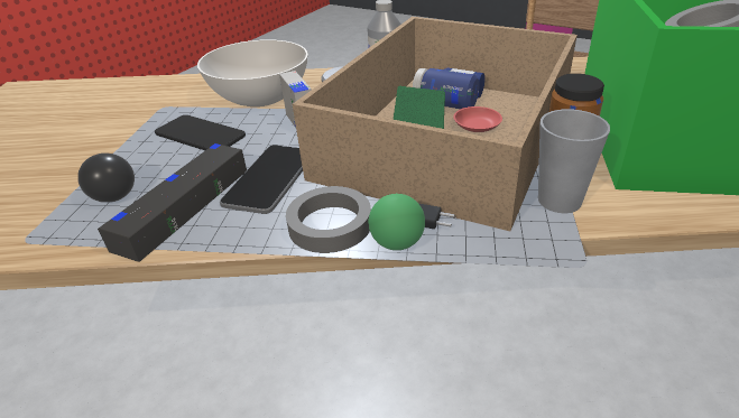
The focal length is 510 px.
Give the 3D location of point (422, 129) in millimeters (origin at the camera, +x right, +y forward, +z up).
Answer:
(63, 601, 94)

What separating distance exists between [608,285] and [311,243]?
142.1 centimetres

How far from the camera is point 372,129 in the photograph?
63.4 cm

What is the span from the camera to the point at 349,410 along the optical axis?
4.629 feet

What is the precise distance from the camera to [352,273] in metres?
1.830

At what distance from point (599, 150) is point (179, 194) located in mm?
518

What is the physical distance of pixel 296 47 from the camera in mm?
984

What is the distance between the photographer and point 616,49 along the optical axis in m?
0.708

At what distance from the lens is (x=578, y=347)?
4.967 feet

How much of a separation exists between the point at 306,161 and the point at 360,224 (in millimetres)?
153

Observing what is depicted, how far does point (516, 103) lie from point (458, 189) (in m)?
0.352

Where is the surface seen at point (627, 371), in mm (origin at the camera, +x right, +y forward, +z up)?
(741, 1438, -467)

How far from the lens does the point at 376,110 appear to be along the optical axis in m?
0.883

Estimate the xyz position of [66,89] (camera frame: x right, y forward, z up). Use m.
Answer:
(-0.599, 1.056, 0.239)

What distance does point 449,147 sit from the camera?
59.8cm

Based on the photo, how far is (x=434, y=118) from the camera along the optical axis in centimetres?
74.1
